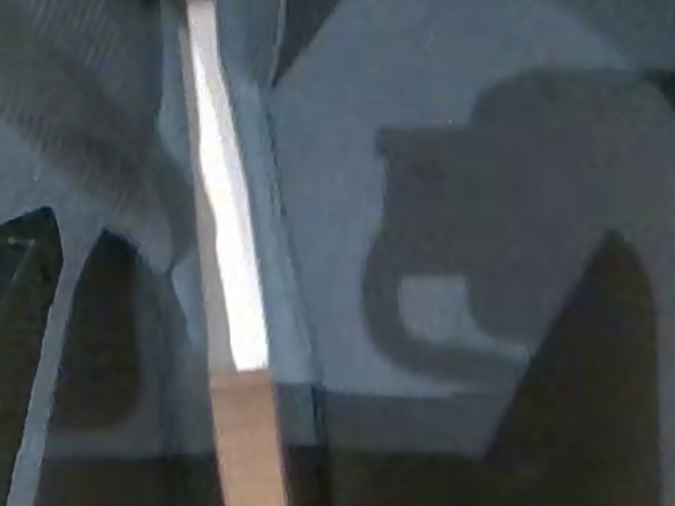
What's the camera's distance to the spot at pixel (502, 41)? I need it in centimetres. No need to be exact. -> Approx. 16 centimetres
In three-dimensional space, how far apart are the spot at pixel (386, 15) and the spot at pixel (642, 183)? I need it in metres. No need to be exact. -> Approx. 0.06 metres
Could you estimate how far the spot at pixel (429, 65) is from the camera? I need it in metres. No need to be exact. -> Approx. 0.16 metres
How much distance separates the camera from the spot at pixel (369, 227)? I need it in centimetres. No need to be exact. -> Approx. 16 centimetres
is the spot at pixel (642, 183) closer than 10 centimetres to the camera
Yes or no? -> No
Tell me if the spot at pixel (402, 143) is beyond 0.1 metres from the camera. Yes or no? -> Yes
